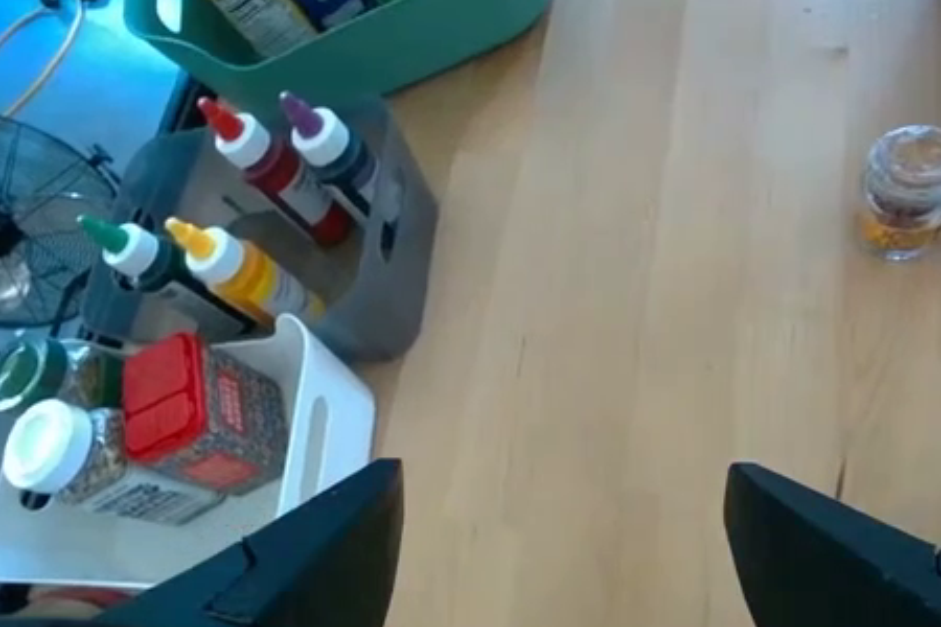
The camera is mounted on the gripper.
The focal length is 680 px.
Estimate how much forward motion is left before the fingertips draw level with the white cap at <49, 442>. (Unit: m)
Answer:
0.188 m
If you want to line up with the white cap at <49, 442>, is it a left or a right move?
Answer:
Left
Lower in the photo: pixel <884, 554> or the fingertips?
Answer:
Pixel <884, 554>
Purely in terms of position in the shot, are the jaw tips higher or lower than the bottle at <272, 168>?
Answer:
Lower
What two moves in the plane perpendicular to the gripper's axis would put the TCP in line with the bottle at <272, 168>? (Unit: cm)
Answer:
Left 14.3 cm / up 3.3 cm
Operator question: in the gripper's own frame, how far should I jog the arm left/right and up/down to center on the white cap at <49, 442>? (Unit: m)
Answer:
Left 0.223 m / down 0.083 m
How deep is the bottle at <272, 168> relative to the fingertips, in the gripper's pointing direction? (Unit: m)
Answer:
0.312 m
